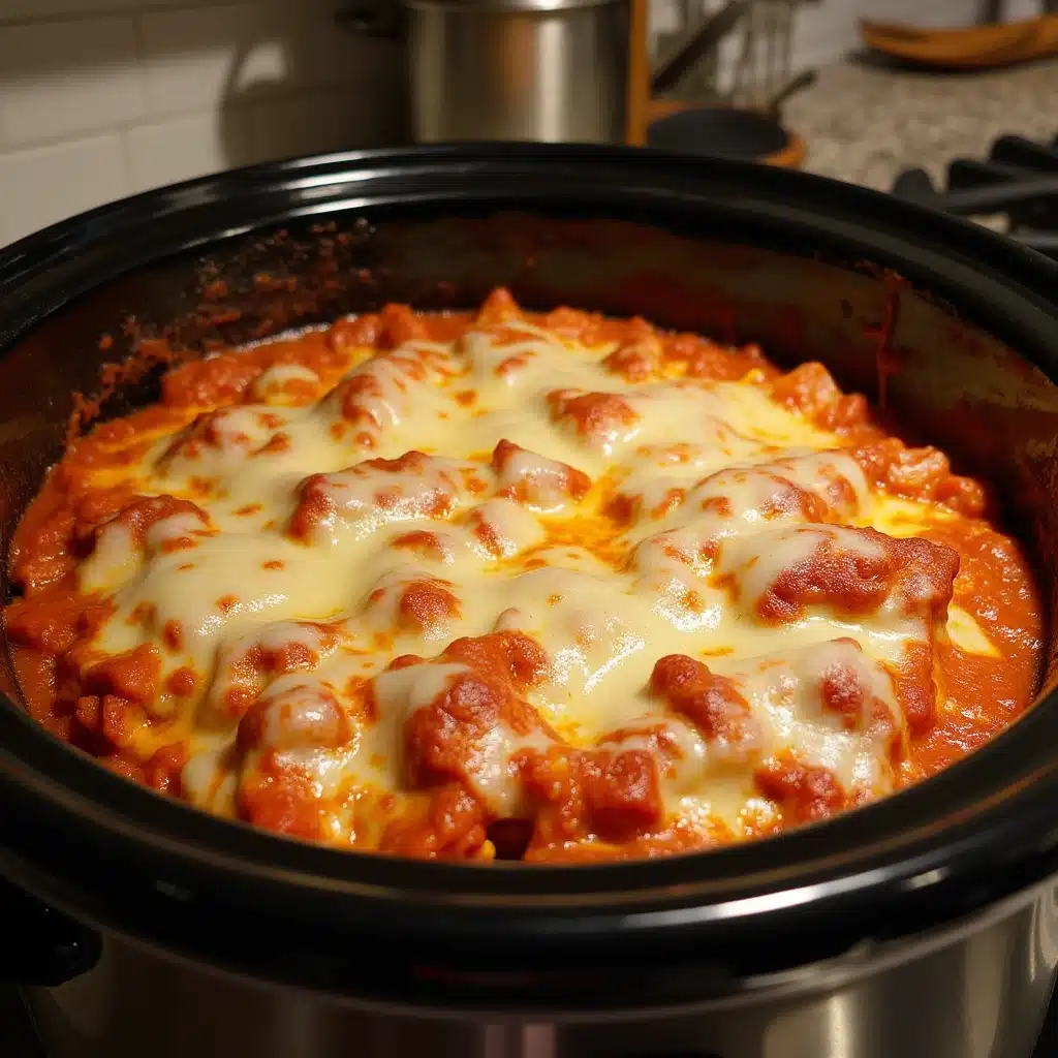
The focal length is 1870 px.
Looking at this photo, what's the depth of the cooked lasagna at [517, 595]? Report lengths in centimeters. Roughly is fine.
47 centimeters
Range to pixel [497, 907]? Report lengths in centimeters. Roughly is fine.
34 centimeters
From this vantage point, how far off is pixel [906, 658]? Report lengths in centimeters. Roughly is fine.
46 centimeters
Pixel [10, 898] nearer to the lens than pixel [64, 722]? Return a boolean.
true
